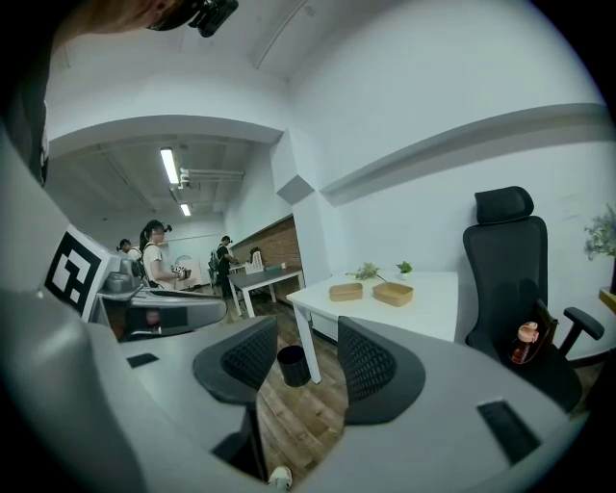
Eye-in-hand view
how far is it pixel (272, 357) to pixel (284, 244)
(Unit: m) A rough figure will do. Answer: 2.1 m
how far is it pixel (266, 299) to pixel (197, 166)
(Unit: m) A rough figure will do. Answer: 3.5 m
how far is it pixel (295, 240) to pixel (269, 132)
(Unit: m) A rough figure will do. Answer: 1.3 m
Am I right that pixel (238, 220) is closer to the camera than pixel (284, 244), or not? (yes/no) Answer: no
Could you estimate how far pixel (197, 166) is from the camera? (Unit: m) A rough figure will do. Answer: 2.8 m
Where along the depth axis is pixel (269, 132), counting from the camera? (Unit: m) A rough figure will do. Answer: 1.2 m
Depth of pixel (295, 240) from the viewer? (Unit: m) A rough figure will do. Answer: 1.9 m
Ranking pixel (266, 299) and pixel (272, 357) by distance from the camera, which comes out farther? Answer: pixel (266, 299)
